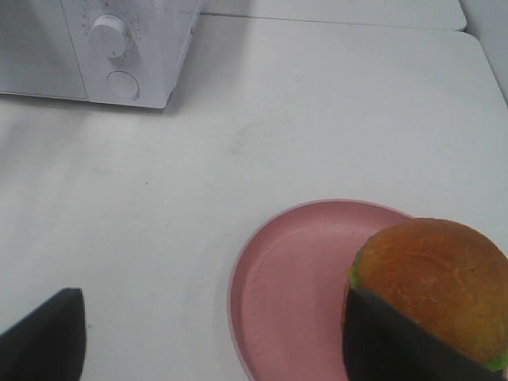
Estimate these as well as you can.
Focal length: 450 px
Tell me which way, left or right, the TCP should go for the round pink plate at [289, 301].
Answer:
Right.
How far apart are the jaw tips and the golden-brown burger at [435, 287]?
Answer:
Around 19.0 centimeters.
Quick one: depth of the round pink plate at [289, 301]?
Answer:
Around 37.5 centimeters.
